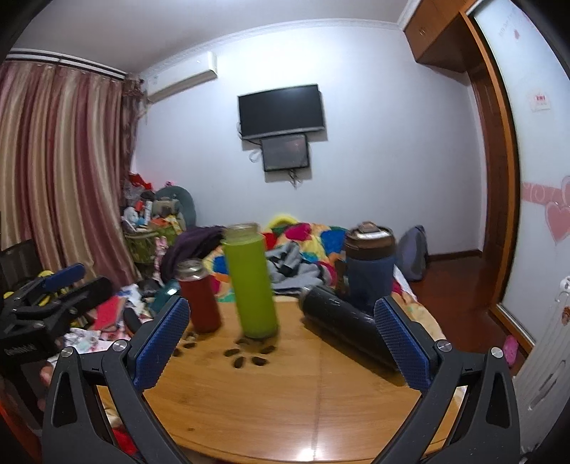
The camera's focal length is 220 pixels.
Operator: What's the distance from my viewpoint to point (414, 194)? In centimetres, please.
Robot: approximately 173.3 cm
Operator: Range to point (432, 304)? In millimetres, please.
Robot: approximately 1270 mm
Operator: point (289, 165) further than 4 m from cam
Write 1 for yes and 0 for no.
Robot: 0
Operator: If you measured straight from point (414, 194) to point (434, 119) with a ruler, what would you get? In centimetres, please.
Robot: approximately 81.0 cm
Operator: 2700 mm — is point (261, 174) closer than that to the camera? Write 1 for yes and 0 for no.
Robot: 1
